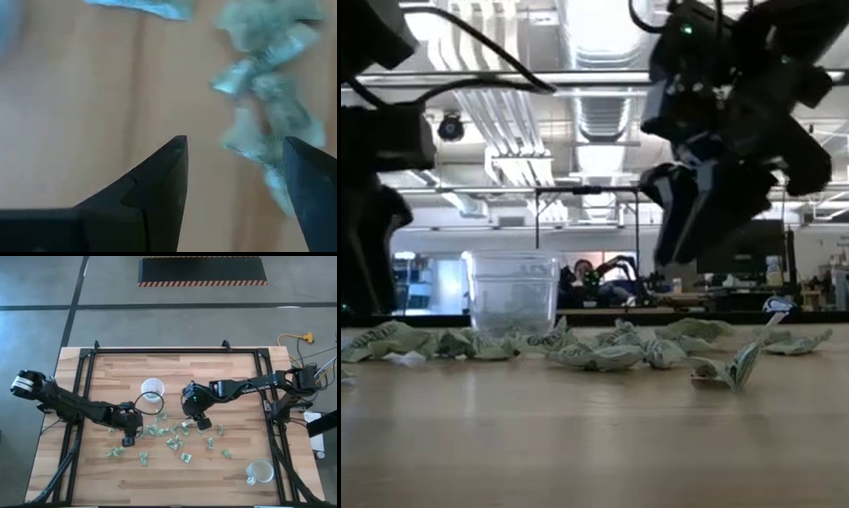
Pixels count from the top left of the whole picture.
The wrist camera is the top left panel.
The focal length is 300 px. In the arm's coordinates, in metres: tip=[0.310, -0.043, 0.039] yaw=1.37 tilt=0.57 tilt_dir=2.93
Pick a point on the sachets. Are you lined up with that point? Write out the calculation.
Sachets: pixel (266, 68)
Going straight down, the gripper lands at: (230, 153)
Gap right in the image ~ 0.018 m
Gap up in the image ~ 0.039 m
Image right, in the arm's axes = (cos(yaw), sin(yaw)) = (cos(1.37), sin(1.37)) = (0.199, 0.980)
Image up, in the arm's axes = (-sin(yaw), cos(yaw)) = (-0.980, 0.199)
Move = gap right * image right + gap up * image up = 0.018 * (0.199, 0.980) + 0.039 * (-0.980, 0.199) = (-0.035, 0.025) m
Target = tip + move = (0.310, -0.043) + (-0.035, 0.025) = (0.275, -0.018) m
Length of the move = sqrt((-0.035)**2 + 0.025**2) = 0.043 m
Lined up (within 0.02 m)? 0.043 >= 0.02, so no
